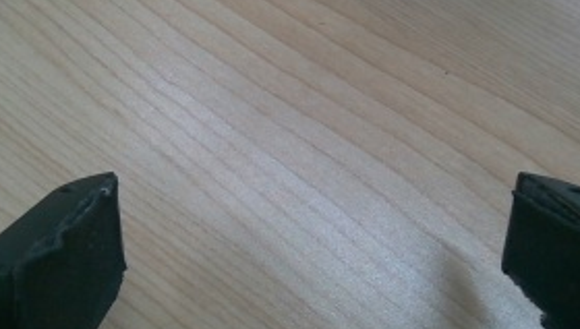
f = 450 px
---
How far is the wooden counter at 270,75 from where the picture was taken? approximately 14.3 centimeters
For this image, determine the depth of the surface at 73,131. approximately 13.4 centimeters
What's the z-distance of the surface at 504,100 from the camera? approximately 13.8 centimeters
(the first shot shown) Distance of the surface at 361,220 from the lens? approximately 12.1 centimeters
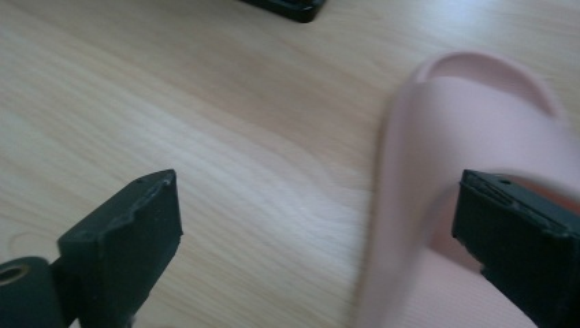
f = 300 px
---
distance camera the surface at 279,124 approximately 20.7 centimeters
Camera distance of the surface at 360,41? approximately 24.5 centimeters
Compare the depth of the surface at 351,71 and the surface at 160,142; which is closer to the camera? the surface at 160,142
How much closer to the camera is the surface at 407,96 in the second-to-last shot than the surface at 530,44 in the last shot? 11.2 centimeters
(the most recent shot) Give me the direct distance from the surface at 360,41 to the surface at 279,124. approximately 10.6 centimeters
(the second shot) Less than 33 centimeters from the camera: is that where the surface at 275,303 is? yep
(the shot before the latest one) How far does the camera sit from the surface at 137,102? approximately 13.9 centimeters
